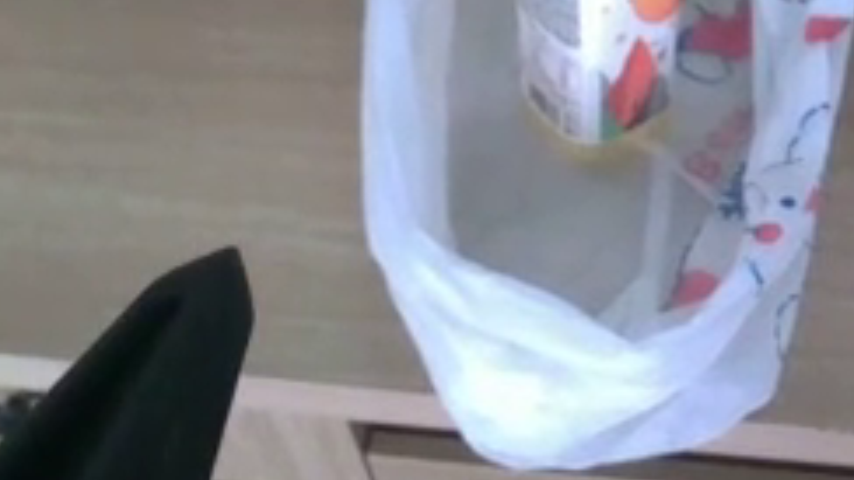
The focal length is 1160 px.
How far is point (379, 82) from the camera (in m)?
0.39
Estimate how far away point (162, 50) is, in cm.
54.8
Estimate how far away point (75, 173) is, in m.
0.51
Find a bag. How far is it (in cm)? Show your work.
Pixel: (593, 278)
Endpoints: (364, 65), (840, 80)
Size in the image = √((840 − 364)² + (80 − 65)²) = 476 px
Physical size ≈ 17.8 cm
Depth = focal length × physical size ÷ size in the image = 1160 × 17.8 ÷ 476 = 43.4 cm
